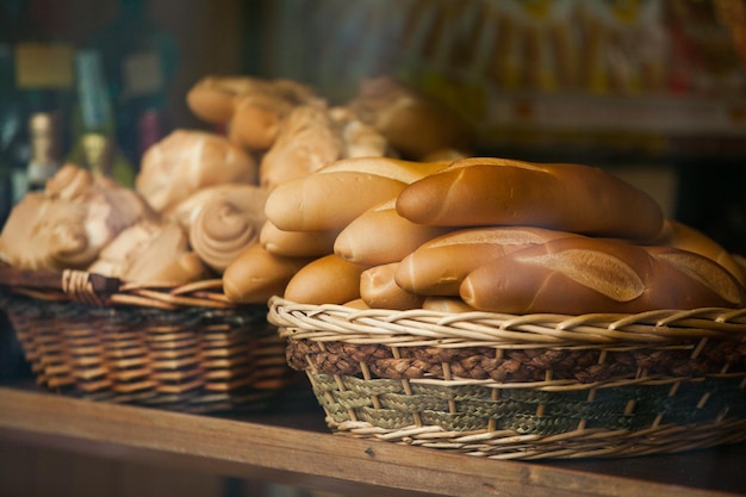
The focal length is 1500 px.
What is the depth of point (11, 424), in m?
1.501
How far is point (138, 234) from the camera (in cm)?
146.2
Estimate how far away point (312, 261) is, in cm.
131.4
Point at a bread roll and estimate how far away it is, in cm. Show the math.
Location: (600, 280)
Edge pixels: (464, 280), (735, 280)
Span in the image = 735 - 464 = 271 px
Physical span ≈ 21.2 cm
Depth = focal length × physical span / span in the image = 1500 × 21.2 / 271 = 117.3 cm
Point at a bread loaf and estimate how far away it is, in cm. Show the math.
Location: (533, 198)
Edge pixels: (402, 191), (659, 207)
Span in the image = √((659 - 402)² + (207 - 191)²) = 257 px
Physical span ≈ 20.8 cm
Depth = focal length × physical span / span in the image = 1500 × 20.8 / 257 = 121.4 cm
